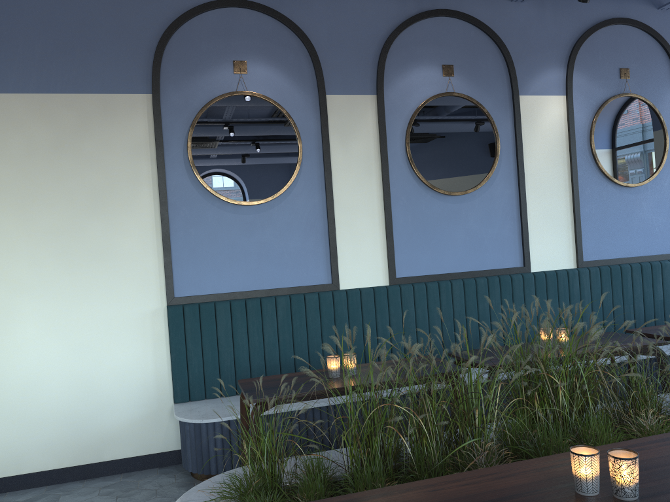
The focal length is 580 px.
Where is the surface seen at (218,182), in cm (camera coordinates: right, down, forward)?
(-86, -51, 429)

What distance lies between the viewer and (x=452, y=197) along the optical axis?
4820 mm

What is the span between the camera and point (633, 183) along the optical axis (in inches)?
209

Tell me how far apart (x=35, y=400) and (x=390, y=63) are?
11.9 ft

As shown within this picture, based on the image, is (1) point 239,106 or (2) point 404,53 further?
(2) point 404,53

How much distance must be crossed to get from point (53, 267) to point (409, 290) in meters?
2.62

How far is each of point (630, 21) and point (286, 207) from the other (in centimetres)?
364

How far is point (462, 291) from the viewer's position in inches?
187

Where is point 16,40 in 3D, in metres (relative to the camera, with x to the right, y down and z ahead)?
(-2.17, -1.43, 3.94)

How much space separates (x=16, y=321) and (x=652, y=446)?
3784 mm

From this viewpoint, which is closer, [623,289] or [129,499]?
[129,499]

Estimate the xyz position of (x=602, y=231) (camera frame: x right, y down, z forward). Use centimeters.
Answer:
(241, -18, 522)

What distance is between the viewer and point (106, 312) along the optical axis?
4.08 m

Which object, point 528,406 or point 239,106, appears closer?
point 528,406

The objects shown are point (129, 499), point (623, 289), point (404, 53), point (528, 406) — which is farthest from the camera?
point (623, 289)

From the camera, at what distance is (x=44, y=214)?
398 cm

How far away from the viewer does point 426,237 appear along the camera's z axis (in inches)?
187

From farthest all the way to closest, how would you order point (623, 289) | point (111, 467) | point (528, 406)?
point (623, 289) > point (111, 467) > point (528, 406)

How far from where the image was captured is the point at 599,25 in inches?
205

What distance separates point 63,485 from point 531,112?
183 inches

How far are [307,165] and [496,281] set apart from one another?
1850mm

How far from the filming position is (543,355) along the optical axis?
2643 millimetres

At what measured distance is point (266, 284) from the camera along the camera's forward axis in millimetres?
4393
